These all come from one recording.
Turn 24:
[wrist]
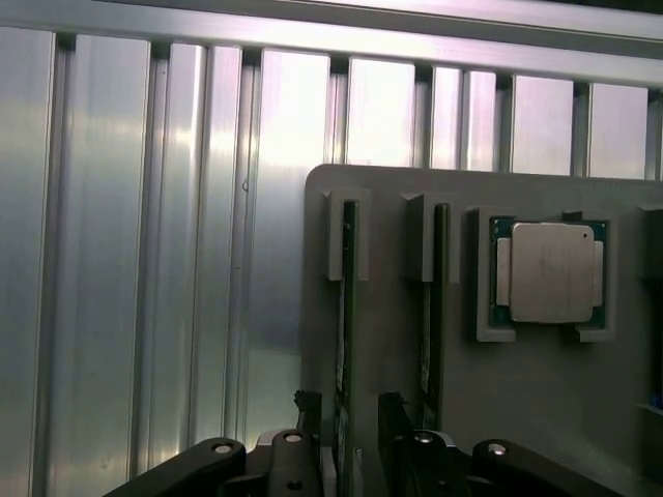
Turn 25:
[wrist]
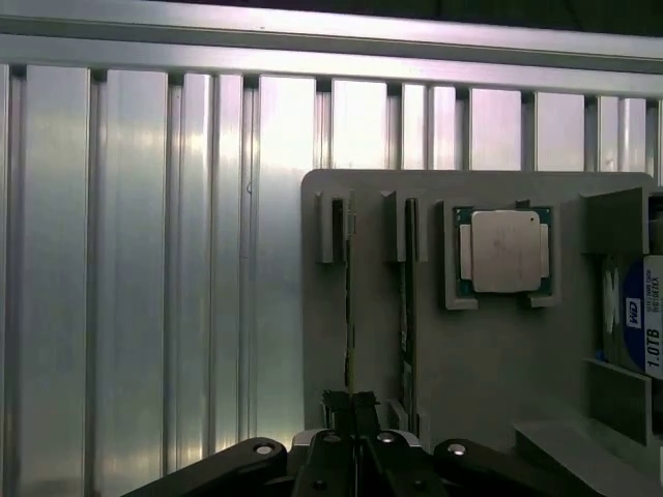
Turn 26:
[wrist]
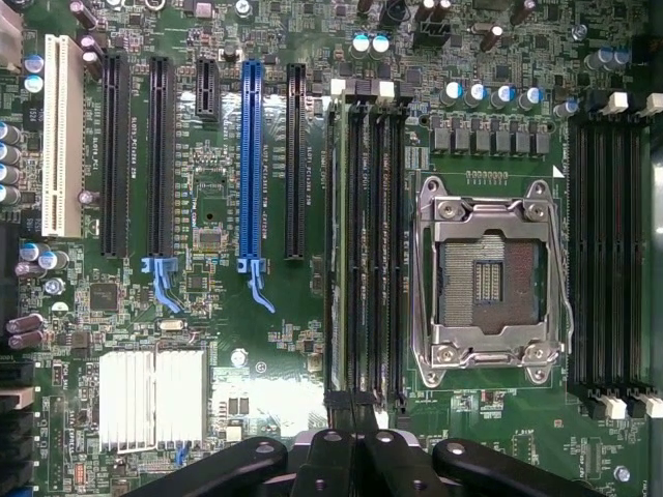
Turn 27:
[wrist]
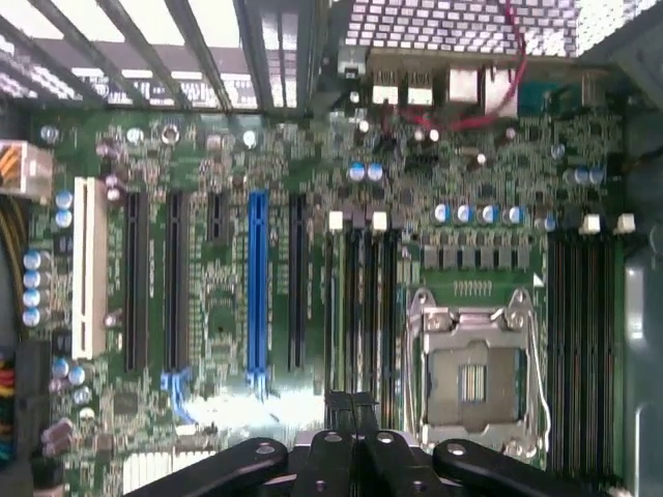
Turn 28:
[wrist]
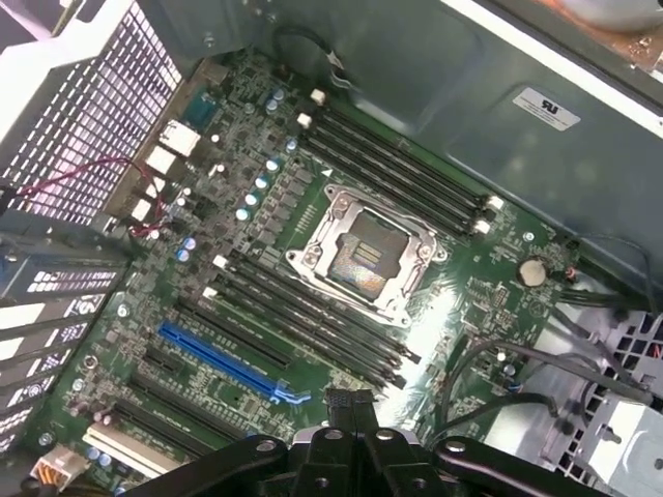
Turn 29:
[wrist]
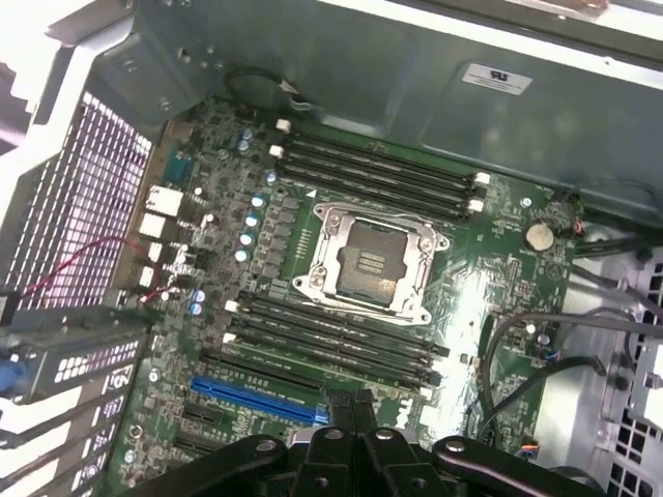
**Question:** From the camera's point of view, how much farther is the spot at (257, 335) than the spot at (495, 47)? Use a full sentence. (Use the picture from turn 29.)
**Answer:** Compared with the spot at (495, 47), the spot at (257, 335) is farther from the lens by 13.3 cm.

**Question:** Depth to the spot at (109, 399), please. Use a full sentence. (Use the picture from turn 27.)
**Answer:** The distance from the camera to the spot at (109, 399) comes out to 20.7 cm.

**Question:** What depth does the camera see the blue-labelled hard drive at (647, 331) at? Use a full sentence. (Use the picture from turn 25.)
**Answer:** Judging by eye, the blue-labelled hard drive at (647, 331) is 19.7 cm from the camera.

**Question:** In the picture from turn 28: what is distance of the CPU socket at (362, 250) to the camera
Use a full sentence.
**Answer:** The CPU socket at (362, 250) is at a depth of 29.8 cm.

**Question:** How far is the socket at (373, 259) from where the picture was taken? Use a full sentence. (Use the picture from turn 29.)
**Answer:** The distance from the camera to the socket at (373, 259) comes out to 29.9 cm.

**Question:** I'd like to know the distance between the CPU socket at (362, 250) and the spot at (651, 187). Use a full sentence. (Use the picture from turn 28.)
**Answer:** The distance of the CPU socket at (362, 250) from the spot at (651, 187) is about 17.1 cm.

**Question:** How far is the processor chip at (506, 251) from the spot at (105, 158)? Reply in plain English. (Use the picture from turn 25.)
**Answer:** Straight-line distance, the processor chip at (506, 251) to the spot at (105, 158): 21.6 cm.

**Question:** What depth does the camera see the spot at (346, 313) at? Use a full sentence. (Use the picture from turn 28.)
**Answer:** The image puts the spot at (346, 313) at a depth of 29.4 cm.

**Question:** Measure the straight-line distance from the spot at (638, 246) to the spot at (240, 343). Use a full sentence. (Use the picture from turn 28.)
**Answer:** The segment joining the spot at (638, 246) and the spot at (240, 343) has a length of 27.7 cm.

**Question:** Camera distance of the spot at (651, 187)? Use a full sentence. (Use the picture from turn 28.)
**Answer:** In camera coordinates, the spot at (651, 187) has a depth of 20.4 cm.

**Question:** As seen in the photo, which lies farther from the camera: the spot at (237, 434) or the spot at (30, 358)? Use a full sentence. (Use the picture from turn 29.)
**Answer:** Between the spot at (30, 358) and the spot at (237, 434), the one that lies farther from the camera is the spot at (237, 434).

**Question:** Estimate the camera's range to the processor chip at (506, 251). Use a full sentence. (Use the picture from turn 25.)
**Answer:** The camera sees the processor chip at (506, 251) at a depth of 21.2 cm.

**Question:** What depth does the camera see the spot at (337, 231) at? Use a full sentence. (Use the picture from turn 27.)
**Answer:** Along the camera's viewing axis, the spot at (337, 231) is 20.2 cm out.

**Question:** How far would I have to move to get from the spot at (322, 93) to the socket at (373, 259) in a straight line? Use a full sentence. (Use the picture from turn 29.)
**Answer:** Measured in 3D, the distance from the spot at (322, 93) to the socket at (373, 259) is 12.1 cm.

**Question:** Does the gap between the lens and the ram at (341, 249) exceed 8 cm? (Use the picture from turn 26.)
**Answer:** Yes.

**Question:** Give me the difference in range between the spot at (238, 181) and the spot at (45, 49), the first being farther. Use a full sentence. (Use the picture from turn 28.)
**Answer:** The depth offset of the spot at (238, 181) relative to the spot at (45, 49) is 14.9 cm.

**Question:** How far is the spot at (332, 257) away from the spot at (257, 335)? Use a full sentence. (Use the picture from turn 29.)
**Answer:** The spot at (332, 257) and the spot at (257, 335) sit about 7.8 cm from each other.

